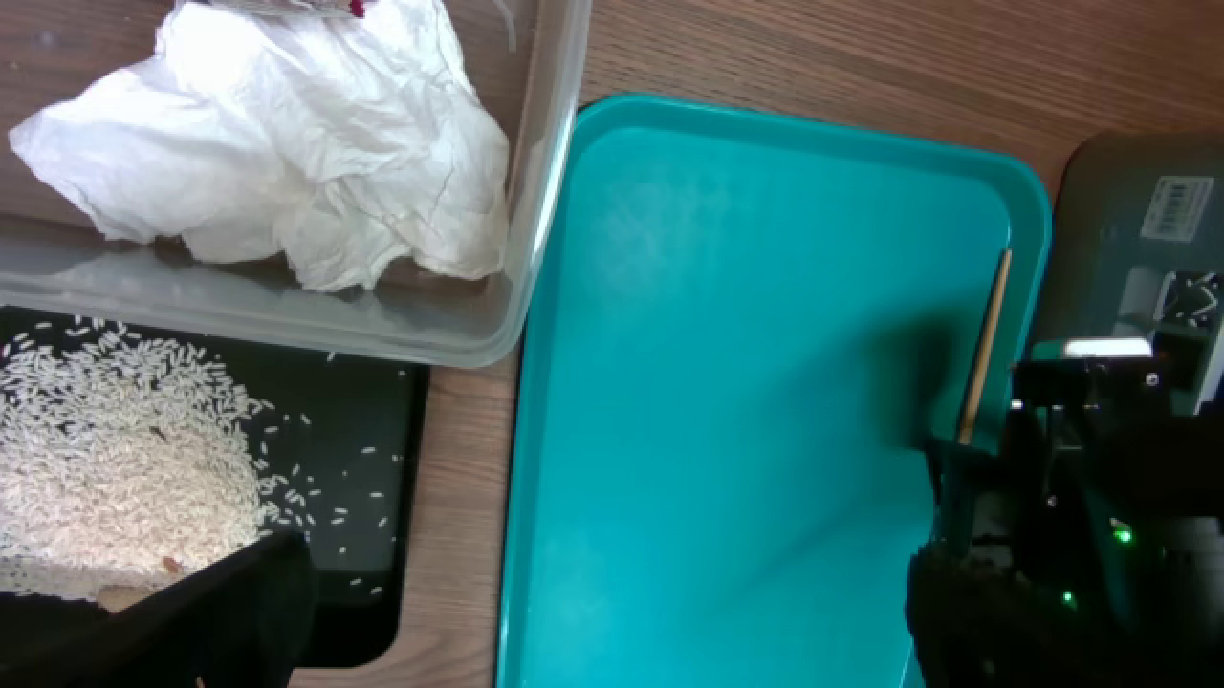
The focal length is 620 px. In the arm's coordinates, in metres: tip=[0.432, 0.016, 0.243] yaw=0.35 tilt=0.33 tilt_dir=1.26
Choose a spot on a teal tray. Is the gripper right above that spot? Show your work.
Teal tray: pixel (762, 293)
Spot straight below the gripper: (517, 323)
Error right in the image ≈ 0.139 m
Error up in the image ≈ 0.012 m
Image right, in the arm's axes = (cos(yaw), sin(yaw)) = (cos(0.35), sin(0.35)) = (0.939, 0.343)
Image up, in the arm's axes = (-sin(yaw), cos(yaw)) = (-0.343, 0.939)
Move = error right × image right + error up × image up = 0.139 × (0.939, 0.343) + 0.012 × (-0.343, 0.939) = (0.126, 0.059) m
New position = tip + move = (0.432, 0.016) + (0.126, 0.059) = (0.558, 0.075) m
Distance to move = √(0.126² + 0.059²) = 0.139 m
Lined up (within 0.02 m)? 0.139 ≥ 0.02, so no
